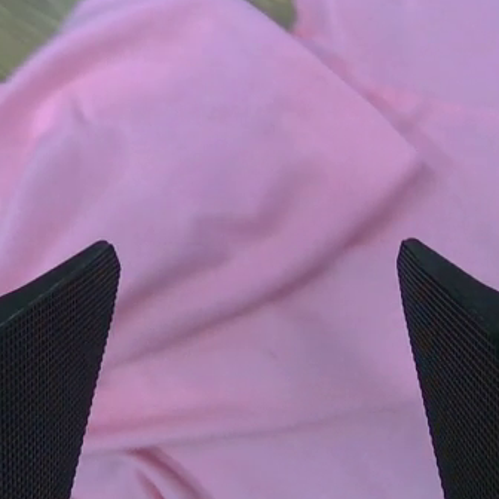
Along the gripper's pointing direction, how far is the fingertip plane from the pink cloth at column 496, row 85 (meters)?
0.137 meters
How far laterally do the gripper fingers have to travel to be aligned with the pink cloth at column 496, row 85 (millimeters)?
114 millimeters to the right
